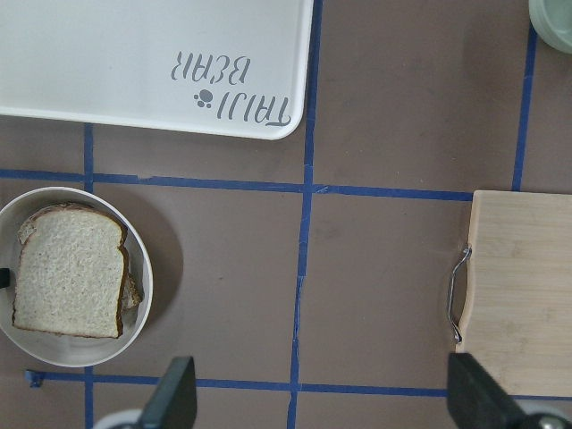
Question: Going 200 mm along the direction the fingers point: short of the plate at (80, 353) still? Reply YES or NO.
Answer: YES

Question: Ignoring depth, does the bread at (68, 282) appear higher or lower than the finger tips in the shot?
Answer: higher

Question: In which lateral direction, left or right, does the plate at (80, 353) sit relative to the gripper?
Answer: left

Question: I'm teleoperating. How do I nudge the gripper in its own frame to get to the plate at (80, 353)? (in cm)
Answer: left: 25.0, down: 13.0, forward: 30.3

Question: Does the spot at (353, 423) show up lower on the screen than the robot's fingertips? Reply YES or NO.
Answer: YES

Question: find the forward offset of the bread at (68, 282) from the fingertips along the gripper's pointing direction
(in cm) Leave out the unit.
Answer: 28.9

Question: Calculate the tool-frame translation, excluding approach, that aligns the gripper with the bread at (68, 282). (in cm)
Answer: left: 25.2, down: 4.3

